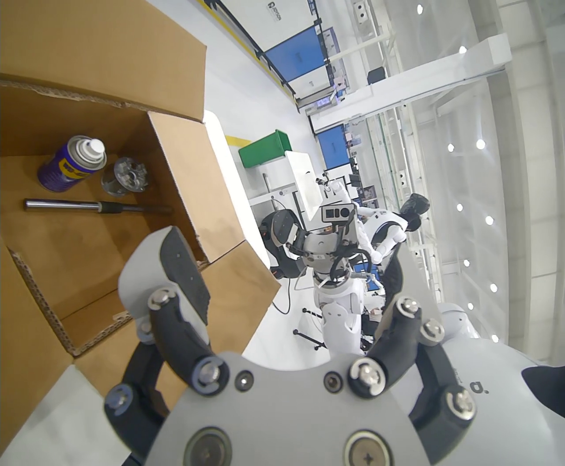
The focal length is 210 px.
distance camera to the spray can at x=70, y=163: 230 mm
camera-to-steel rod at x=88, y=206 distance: 301 mm
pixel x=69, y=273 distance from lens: 273 mm
